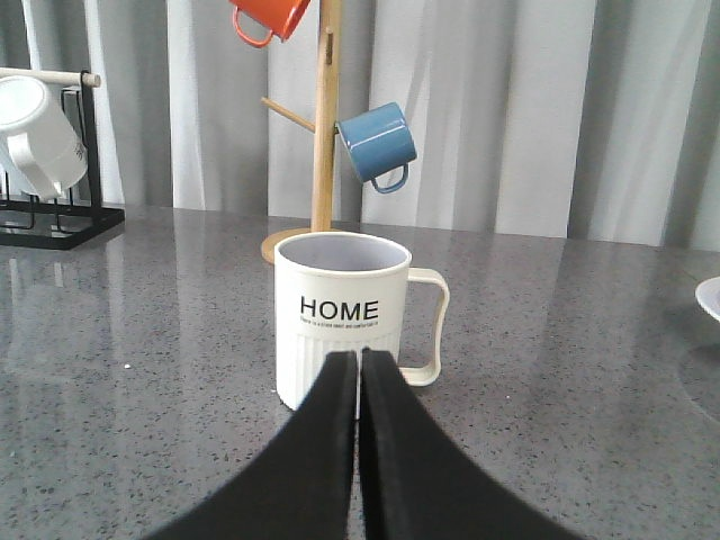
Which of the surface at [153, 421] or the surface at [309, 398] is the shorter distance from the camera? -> The surface at [309, 398] is closer to the camera.
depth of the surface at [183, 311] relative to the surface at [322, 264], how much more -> It's 9.1 centimetres deeper.
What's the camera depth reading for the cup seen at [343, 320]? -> The camera is 30.6 centimetres from the cup seen at [343, 320].
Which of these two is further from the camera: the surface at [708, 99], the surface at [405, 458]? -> It's the surface at [708, 99].
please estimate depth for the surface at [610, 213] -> Depth: 74.4 centimetres.
